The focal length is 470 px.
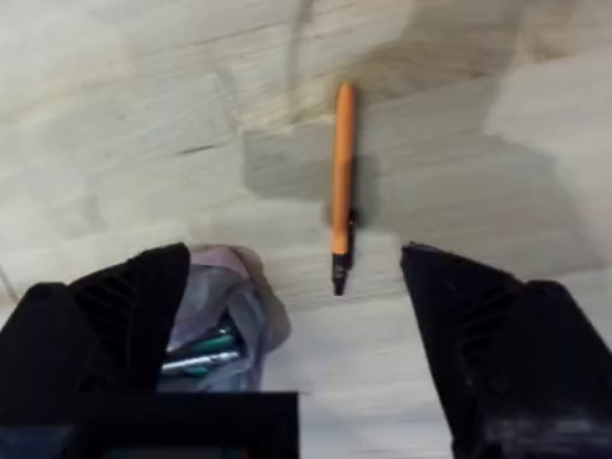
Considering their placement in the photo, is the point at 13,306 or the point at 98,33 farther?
the point at 13,306

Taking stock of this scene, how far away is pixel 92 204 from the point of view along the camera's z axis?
13.86 inches

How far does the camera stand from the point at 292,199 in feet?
1.060

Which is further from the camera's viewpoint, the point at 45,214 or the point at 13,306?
the point at 13,306

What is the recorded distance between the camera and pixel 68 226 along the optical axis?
364 mm

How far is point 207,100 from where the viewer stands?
1.009 ft

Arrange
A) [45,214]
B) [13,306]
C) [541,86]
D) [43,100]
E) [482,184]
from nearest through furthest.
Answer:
[541,86] → [482,184] → [43,100] → [45,214] → [13,306]

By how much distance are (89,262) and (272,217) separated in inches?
6.32

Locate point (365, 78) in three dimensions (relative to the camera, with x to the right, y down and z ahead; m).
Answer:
(0.036, -0.093, 0.286)

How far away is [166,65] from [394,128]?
155 millimetres

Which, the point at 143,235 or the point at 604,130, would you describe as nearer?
the point at 604,130

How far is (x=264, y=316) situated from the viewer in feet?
1.103

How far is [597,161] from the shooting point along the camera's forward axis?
28.1cm

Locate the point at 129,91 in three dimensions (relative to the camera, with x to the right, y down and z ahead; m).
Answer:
(-0.121, -0.095, 0.314)

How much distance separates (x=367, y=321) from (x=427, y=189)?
10.9 centimetres

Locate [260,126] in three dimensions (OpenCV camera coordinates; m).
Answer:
(-0.030, -0.068, 0.308)

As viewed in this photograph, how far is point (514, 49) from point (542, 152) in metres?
0.063

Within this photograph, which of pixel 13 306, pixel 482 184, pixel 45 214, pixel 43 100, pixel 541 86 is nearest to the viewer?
pixel 541 86

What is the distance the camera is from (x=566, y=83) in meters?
0.269

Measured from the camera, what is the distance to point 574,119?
275mm

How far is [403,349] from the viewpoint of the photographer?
1.153 feet

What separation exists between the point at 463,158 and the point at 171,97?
0.195m
